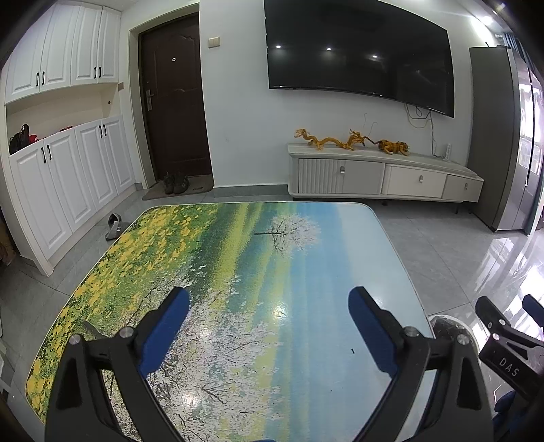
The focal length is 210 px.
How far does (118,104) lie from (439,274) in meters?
3.101

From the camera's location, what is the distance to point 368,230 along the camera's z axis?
0.377m

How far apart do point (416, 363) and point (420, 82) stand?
185.0 centimetres

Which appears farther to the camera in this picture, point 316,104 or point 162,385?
point 316,104

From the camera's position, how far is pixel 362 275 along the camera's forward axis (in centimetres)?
28.4

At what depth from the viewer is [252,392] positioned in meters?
0.159

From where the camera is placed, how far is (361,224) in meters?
0.397

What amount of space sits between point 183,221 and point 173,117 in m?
2.049

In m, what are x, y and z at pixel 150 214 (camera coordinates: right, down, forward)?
(-0.317, -0.040, 0.490)

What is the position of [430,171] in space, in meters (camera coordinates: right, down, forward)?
(1.180, -0.425, 1.147)

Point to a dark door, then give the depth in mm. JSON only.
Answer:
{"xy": [173, 102], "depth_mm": 1776}

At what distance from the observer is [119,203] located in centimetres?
179.8

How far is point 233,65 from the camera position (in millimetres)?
1115

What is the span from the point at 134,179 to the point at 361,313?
260.8 cm

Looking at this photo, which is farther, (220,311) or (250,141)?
(250,141)

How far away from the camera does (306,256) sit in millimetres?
330

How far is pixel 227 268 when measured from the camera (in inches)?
12.42

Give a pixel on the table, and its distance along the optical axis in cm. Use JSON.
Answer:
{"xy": [238, 258], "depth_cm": 33.4}

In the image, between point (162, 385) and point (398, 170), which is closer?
point (162, 385)
